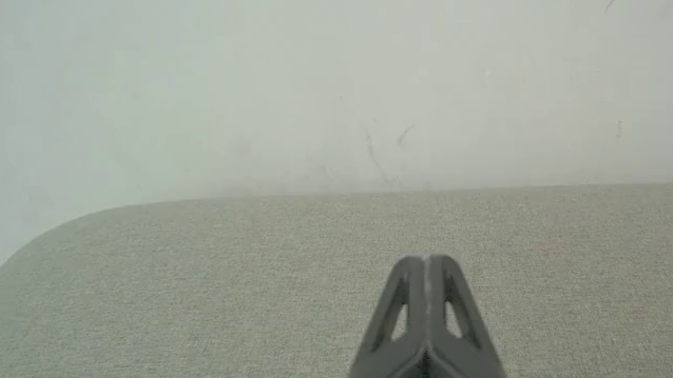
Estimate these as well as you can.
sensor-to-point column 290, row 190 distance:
62 cm
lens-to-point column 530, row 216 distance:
37 cm
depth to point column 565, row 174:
54 cm
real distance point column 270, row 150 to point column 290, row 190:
5 cm
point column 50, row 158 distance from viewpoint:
65 cm
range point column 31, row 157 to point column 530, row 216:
56 cm
